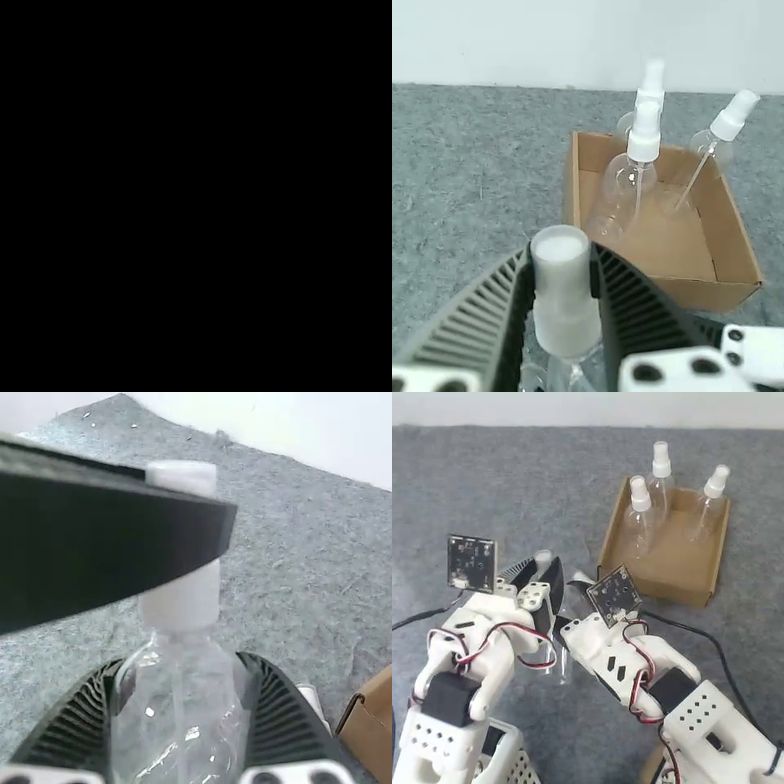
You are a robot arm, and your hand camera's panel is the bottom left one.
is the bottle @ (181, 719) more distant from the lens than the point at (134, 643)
No

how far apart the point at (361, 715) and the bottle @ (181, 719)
Approx. 12.8 cm

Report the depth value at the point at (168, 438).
Approx. 55.3 cm

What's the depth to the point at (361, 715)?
Approx. 19.0 cm

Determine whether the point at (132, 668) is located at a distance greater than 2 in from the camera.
Yes

